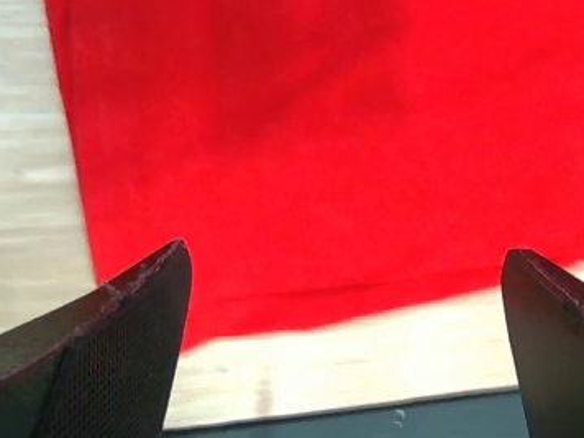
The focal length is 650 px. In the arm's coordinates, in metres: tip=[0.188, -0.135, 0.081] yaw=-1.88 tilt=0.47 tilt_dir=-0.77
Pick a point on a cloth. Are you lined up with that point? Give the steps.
Cloth: at (387, 35)
Going straight down, the gripper lands at: (303, 140)
Gap right in the image ≈ 0.028 m
Gap up in the image ≈ 0.034 m
Image right, in the arm's axes = (cos(yaw), sin(yaw)) = (cos(-1.88), sin(-1.88)) = (-0.304, -0.953)
Image up, in the arm's axes = (-sin(yaw), cos(yaw)) = (0.953, -0.304)
Move = gap right × image right + gap up × image up = 0.028 × (-0.304, -0.953) + 0.034 × (0.953, -0.304) = (0.024, -0.037) m
New position = tip + move = (0.188, -0.135) + (0.024, -0.037) = (0.212, -0.172) m
Length of the move = √(0.024² + (-0.037)²) = 0.044 m
Lined up (within 0.02 m)? 0.044 ≥ 0.02, so no
